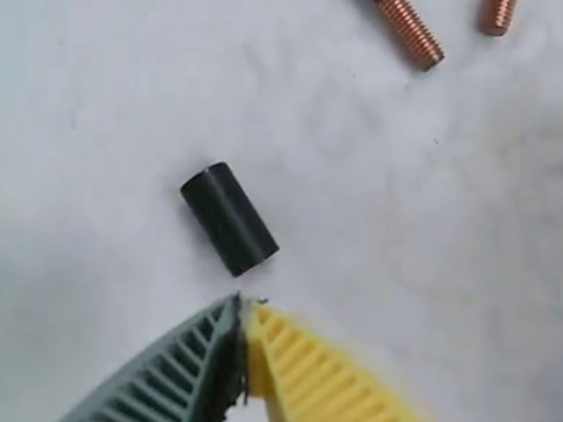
1. Looking at this photo, what's the depth of the loose black sleeve near (229, 219)? Answer in cm.
That's 19.5 cm.
2. Depth reading at the spot at (247, 126)? Answer in cm.
Approximately 20.9 cm.
3. I'd like the distance from the camera to the spot at (402, 10). Answer in cm.
Somewhere near 19.7 cm.
4. Please estimate how far the spot at (0, 22) lies from the loose black sleeve near (229, 219). Answer in cm.
About 10.9 cm, straight-line.
5. Q: distance between the spot at (522, 227) and the spot at (120, 53)? Answer in cm.
Estimated: 14.8 cm.
6. Less than 40 cm between the lens and the spot at (558, 349)? (Y/N)
Y.
7. At what distance from the camera does the spot at (0, 22) appear? Answer in cm.
I'd estimate 21.7 cm.
